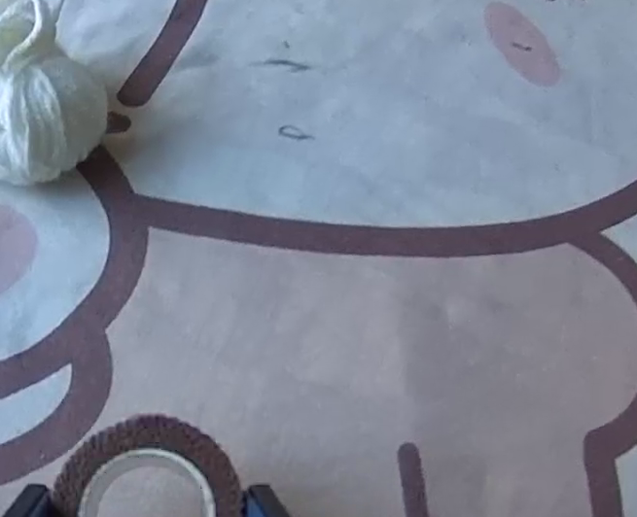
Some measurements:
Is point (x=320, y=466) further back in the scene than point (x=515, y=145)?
no
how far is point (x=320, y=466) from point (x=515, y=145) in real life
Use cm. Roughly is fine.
approximately 14 centimetres
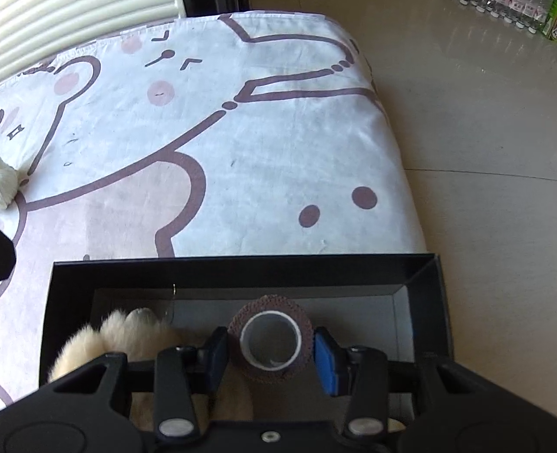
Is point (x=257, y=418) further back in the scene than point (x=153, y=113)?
no
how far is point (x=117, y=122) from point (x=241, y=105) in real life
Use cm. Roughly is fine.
approximately 13 centimetres
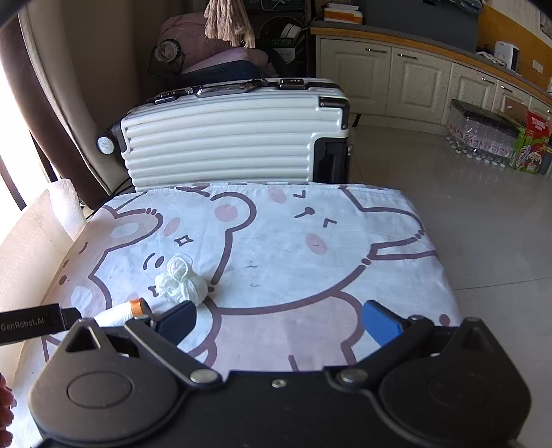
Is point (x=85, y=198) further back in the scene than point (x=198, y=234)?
yes
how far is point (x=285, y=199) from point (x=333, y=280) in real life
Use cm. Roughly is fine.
approximately 19 centimetres
